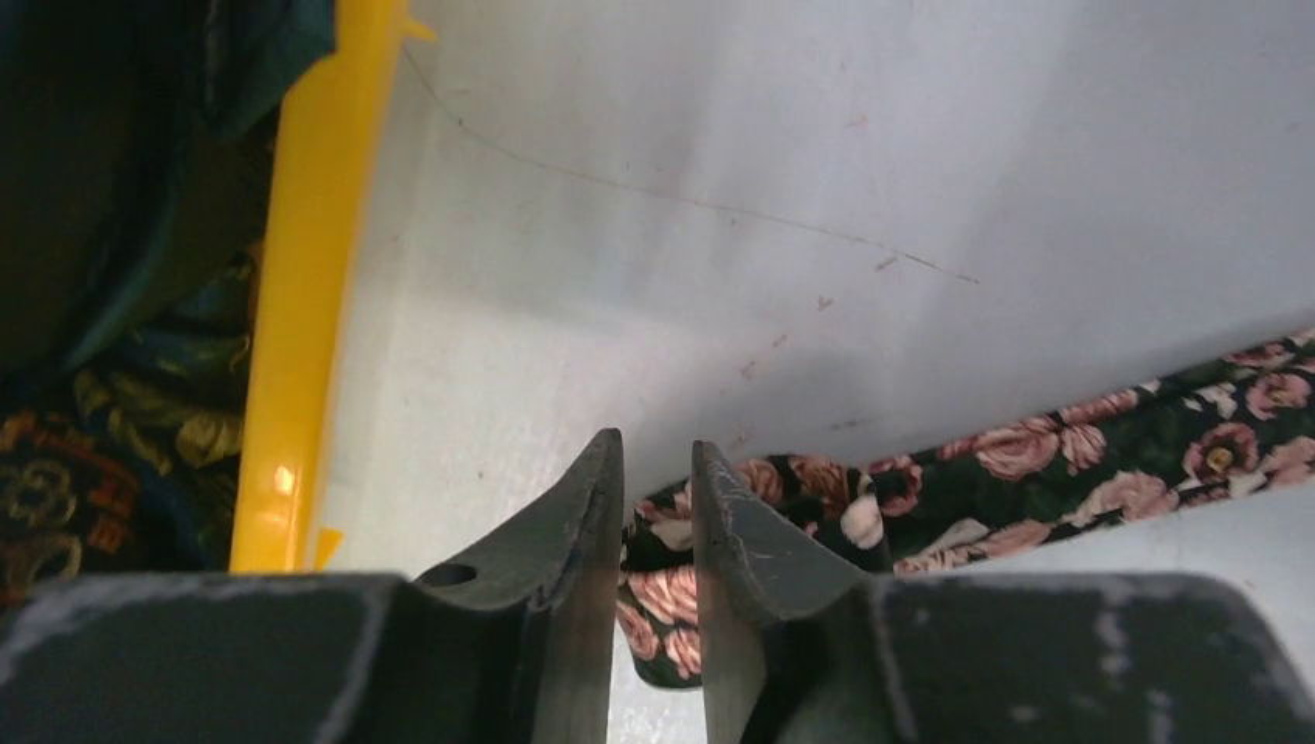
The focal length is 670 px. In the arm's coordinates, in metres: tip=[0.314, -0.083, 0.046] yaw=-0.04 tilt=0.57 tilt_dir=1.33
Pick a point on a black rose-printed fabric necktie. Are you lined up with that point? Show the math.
Black rose-printed fabric necktie: pixel (1193, 440)
Where the gripper would land: (636, 397)
Error right in the picture ≈ 0.164 m
Error up in the picture ≈ -0.016 m
Picture right, in the arm's axes = (cos(yaw), sin(yaw)) = (cos(-0.04), sin(-0.04)) = (0.999, -0.040)
Picture up, in the arm's axes = (-sin(yaw), cos(yaw)) = (0.040, 0.999)
Move = error right · picture right + error up · picture up = 0.164 · (0.999, -0.040) + (-0.016) · (0.040, 0.999) = (0.163, -0.023) m
Target = tip + move = (0.314, -0.083) + (0.163, -0.023) = (0.477, -0.106) m
Distance to move = √(0.163² + (-0.023)²) = 0.165 m
Lined up (within 0.02 m)? 0.165 ≥ 0.02, so no
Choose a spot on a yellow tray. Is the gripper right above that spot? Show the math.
Yellow tray: pixel (331, 120)
Where the gripper would land: (636, 397)
Error right in the picture ≈ -0.048 m
Error up in the picture ≈ 0.069 m
Picture right, in the arm's axes = (cos(yaw), sin(yaw)) = (cos(-0.04), sin(-0.04)) = (0.999, -0.040)
Picture up, in the arm's axes = (-sin(yaw), cos(yaw)) = (0.040, 0.999)
Move = error right · picture right + error up · picture up = -0.048 · (0.999, -0.040) + 0.069 · (0.040, 0.999) = (-0.045, 0.071) m
Target = tip + move = (0.314, -0.083) + (-0.045, 0.071) = (0.269, -0.012) m
Distance to move = √((-0.045)² + 0.071²) = 0.084 m
Lined up (within 0.02 m)? 0.084 ≥ 0.02, so no
